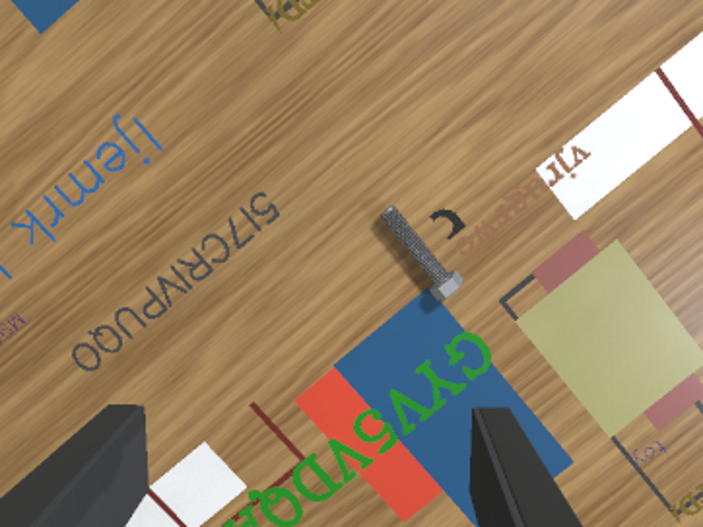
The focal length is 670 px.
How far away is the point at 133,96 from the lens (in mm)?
211

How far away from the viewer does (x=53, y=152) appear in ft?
0.700

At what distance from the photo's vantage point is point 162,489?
0.232 meters

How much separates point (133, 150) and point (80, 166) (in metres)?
0.017

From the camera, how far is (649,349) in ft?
0.742

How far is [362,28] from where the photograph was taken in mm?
208

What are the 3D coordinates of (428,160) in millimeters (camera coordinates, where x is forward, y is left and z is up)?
(215, -25, 33)

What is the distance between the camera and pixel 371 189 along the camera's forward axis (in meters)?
0.216

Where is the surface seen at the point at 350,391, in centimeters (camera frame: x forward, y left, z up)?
(22.7, 0.0, -4.3)

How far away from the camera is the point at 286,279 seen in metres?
0.221

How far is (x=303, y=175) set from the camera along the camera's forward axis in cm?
21.5
